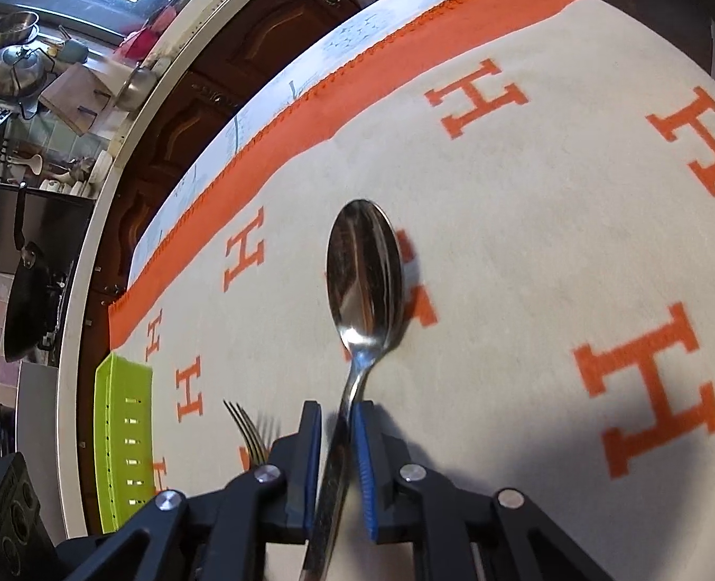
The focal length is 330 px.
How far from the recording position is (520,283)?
0.337ft

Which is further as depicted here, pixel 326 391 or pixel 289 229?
pixel 289 229

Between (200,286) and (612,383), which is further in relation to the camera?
(200,286)

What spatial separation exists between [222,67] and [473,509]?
2.742 ft

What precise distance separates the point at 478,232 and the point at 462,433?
2.90 inches

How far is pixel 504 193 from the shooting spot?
0.115 metres

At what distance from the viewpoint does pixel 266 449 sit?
149mm

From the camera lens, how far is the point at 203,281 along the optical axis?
0.789ft

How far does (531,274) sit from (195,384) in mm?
222

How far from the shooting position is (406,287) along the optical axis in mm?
130

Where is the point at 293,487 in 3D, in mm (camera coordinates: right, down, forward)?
(-17, 52, 74)

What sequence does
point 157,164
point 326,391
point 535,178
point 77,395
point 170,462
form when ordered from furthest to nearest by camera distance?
point 157,164 → point 77,395 → point 170,462 → point 326,391 → point 535,178

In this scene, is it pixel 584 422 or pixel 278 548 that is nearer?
pixel 584 422

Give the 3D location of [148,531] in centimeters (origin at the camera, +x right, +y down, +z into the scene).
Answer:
(-4.6, 5.2, 4.5)

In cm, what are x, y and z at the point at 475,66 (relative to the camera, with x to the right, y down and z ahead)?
(6.6, -12.5, 13.9)

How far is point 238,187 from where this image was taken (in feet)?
0.816

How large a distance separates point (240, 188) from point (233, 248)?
2.25 inches

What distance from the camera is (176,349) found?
244 millimetres

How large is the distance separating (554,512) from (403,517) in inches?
2.12

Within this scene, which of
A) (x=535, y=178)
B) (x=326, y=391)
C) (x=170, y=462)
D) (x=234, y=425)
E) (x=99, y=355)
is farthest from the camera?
(x=99, y=355)

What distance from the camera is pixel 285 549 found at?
12.1 centimetres

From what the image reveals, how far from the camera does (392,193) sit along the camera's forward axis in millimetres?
148

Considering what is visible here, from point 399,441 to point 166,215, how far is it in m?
0.442
